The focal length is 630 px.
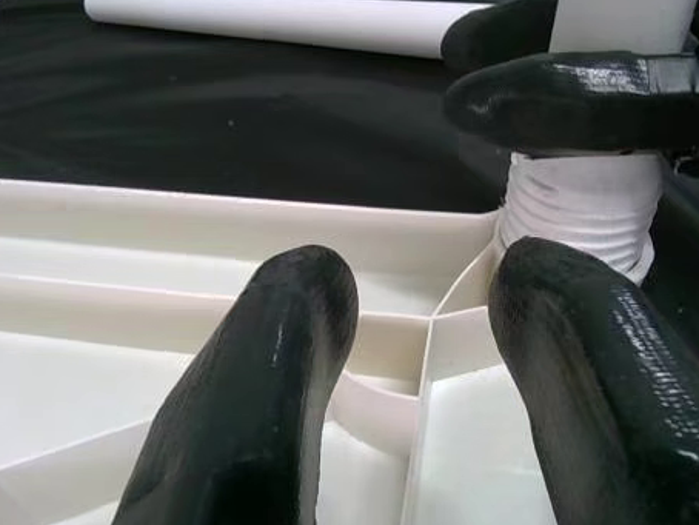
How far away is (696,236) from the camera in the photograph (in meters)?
0.261

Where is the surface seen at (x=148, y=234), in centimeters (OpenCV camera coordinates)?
(-8.2, -1.1, 25.8)

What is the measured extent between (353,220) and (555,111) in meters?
0.097

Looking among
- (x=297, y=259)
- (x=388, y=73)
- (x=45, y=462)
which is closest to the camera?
(x=297, y=259)

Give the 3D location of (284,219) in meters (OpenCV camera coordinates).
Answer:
(-0.025, -0.016, 0.238)

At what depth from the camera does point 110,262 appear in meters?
0.259

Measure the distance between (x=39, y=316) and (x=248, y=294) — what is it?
178mm

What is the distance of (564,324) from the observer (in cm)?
7.1

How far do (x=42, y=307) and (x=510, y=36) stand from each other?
18.6 centimetres

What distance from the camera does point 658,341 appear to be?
0.065 m

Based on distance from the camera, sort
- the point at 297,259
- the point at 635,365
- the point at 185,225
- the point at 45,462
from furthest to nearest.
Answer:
1. the point at 185,225
2. the point at 45,462
3. the point at 297,259
4. the point at 635,365

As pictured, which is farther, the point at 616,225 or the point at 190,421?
the point at 616,225

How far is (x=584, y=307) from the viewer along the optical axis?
71 mm

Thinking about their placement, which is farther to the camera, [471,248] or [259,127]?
[259,127]

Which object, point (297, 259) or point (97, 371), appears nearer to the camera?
point (297, 259)

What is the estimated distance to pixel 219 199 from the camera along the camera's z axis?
241mm

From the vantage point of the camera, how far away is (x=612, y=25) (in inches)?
5.91

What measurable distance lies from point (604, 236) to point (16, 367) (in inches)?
7.80

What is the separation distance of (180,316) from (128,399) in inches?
1.22

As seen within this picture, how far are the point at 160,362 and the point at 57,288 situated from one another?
4.5 cm

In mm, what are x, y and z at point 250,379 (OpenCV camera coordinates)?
(-10, 12, 65)

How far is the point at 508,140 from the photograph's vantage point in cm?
16.2

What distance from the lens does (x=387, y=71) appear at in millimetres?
373
